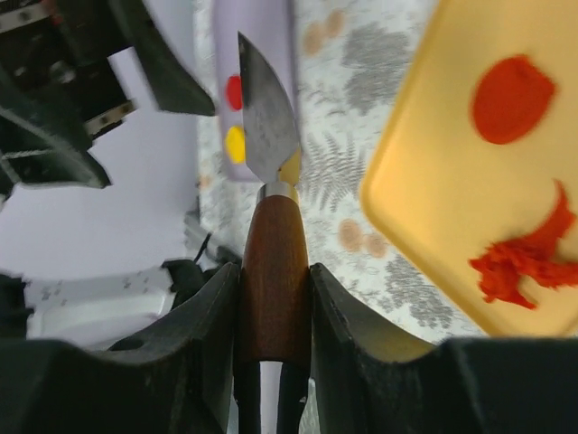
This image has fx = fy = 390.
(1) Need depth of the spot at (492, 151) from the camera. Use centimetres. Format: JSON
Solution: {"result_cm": 30.8}
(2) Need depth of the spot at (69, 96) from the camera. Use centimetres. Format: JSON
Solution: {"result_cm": 27.5}
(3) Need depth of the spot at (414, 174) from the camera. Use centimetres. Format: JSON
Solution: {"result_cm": 37.1}
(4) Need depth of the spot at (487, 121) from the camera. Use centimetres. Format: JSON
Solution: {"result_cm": 30.6}
